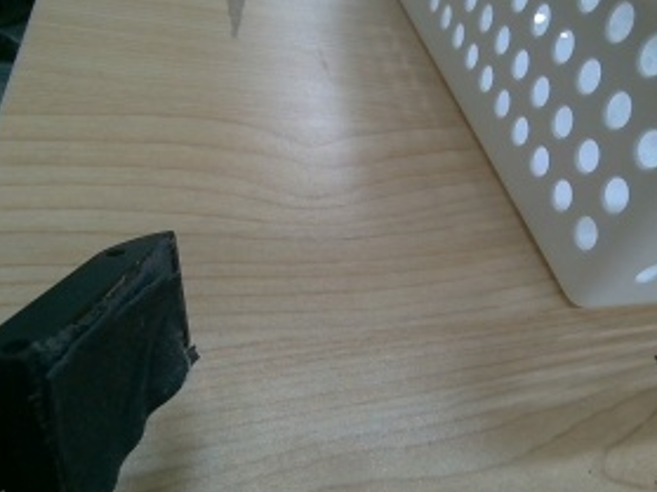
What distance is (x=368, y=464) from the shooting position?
108 millimetres

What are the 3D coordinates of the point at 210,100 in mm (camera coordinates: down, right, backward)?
(-50, -40, -179)

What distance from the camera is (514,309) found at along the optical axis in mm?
142

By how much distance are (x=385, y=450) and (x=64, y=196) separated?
0.342ft

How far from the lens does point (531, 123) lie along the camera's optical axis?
6.14 inches

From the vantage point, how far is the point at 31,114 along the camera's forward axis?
6.22 inches

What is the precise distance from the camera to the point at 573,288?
0.468 ft

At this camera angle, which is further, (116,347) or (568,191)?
(568,191)

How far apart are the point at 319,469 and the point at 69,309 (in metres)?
0.06

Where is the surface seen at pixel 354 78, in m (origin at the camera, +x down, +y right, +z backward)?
(-0.067, 0.011, -0.204)

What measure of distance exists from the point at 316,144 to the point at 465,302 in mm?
73

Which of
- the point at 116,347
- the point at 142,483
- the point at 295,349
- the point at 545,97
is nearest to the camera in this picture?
the point at 116,347

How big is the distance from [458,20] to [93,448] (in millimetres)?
192

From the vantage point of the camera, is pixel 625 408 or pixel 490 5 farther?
pixel 490 5

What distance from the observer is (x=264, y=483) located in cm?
10.3

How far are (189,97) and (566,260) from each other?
133 mm

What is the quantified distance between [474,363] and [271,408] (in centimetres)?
5.2

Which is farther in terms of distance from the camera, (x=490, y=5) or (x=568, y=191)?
(x=490, y=5)

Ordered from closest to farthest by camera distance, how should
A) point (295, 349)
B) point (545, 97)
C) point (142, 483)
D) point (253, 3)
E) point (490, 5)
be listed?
point (142, 483), point (295, 349), point (545, 97), point (490, 5), point (253, 3)

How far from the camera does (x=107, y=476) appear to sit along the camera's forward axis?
0.227 ft

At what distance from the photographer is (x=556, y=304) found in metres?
0.15

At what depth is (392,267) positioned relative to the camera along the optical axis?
14.5 cm

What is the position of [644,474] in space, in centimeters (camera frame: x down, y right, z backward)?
(5.5, 7.6, -11.6)
